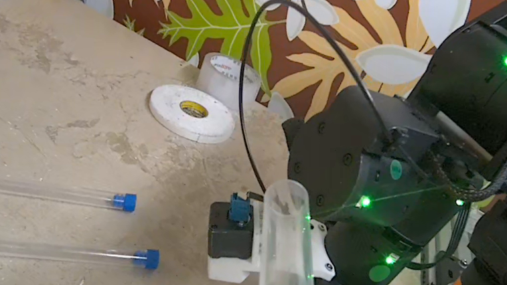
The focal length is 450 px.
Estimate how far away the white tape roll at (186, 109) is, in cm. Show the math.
Real span ≈ 12.1 cm
Edge pixels: (149, 96), (233, 130)
Span in the image = √((233 - 149)² + (130 - 96)²) = 91 px
Depth = focal length × real span / span in the image = 450 × 12.1 / 91 = 59.8 cm
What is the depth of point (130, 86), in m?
0.629
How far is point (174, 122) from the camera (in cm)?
58.8
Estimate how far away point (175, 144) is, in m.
0.571
